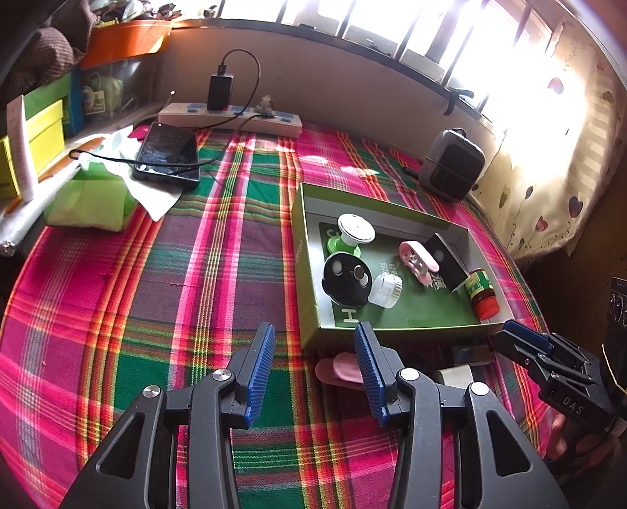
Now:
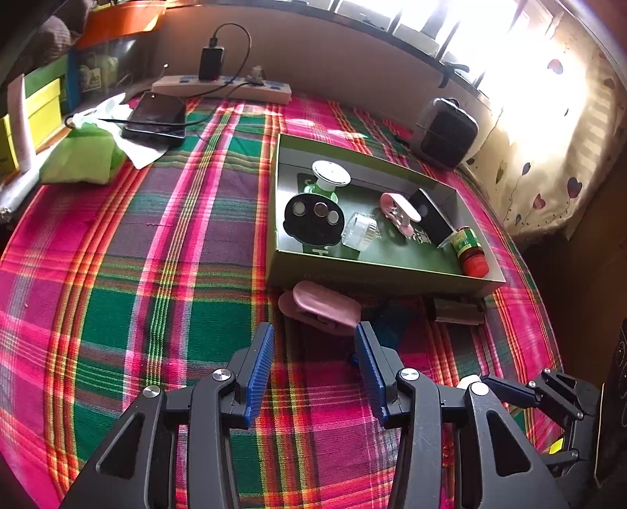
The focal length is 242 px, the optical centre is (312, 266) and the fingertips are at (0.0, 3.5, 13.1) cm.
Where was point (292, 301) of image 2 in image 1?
[329, 368]
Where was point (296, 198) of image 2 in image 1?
[333, 259]
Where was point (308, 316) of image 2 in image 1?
[344, 381]
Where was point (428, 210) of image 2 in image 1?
[444, 256]
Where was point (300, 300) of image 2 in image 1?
[341, 372]
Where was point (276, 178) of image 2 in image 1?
[306, 235]
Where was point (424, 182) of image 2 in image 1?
[438, 224]
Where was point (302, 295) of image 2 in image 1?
[341, 367]
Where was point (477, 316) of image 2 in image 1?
[488, 355]
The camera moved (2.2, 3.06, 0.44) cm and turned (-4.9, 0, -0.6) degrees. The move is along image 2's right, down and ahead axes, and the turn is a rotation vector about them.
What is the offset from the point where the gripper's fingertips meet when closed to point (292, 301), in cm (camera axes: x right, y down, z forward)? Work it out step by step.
In image 1: (329, 368)
Lens distortion: too large to triangulate
Estimated depth ≈ 14.2 cm
Right of the camera = (x − centre x) × depth ÷ focal length = (292 − 312) × 14.2 ÷ 242 = -1.2 cm
Down from the camera = (y − centre y) × depth ÷ focal length = (301 − 266) × 14.2 ÷ 242 = 2.1 cm
Offset = (right, down, depth) − fingertips = (-1.2, 2.1, 14.2) − (0.0, 3.5, 13.1) = (-1.2, -1.4, 1.1) cm
Is that point where the fingertips would close? maybe
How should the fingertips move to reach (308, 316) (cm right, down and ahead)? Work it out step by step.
In image 1: (344, 381)
Lens distortion: too large to triangulate
Estimated depth ≈ 13.9 cm
Right of the camera = (x − centre x) × depth ÷ focal length = (308 − 312) × 13.9 ÷ 242 = -0.2 cm
Down from the camera = (y − centre y) × depth ÷ focal length = (316 − 266) × 13.9 ÷ 242 = 2.9 cm
Offset = (right, down, depth) − fingertips = (-0.2, 2.9, 13.9) − (0.0, 3.5, 13.1) = (-0.2, -0.6, 0.8) cm
Is that point where the fingertips would close? maybe
